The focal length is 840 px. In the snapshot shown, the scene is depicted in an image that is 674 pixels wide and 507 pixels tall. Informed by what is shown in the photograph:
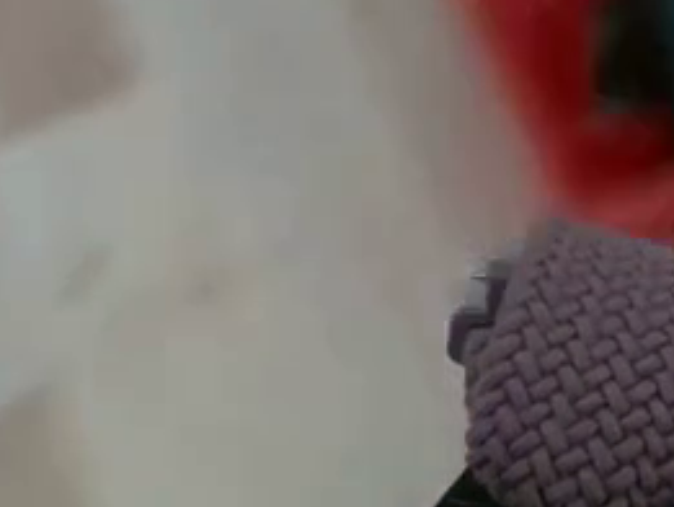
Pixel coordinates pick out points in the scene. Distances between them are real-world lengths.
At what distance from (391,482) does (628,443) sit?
4.86 inches

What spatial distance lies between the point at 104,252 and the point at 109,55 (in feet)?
0.206

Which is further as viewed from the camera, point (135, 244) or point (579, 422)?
point (135, 244)

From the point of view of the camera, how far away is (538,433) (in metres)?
0.081

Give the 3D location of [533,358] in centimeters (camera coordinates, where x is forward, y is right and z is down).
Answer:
(8.5, 2.1, 1.1)

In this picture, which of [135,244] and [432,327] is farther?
[135,244]

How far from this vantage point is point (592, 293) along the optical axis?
9.0cm

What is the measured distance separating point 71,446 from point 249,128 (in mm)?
96

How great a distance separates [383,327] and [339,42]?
87 mm

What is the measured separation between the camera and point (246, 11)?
0.261 meters

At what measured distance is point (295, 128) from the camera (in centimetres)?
24.1

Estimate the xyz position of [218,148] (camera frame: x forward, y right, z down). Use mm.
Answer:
(243, -31, -28)

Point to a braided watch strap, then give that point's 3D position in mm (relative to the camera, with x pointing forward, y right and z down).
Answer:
(595, 397), at (81, 26, 14)

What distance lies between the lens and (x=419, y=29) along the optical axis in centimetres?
24.6

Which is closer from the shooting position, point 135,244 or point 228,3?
point 135,244

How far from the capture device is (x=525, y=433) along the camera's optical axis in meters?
0.081

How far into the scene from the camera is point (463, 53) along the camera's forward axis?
0.240 m

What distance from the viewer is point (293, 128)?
24.1cm
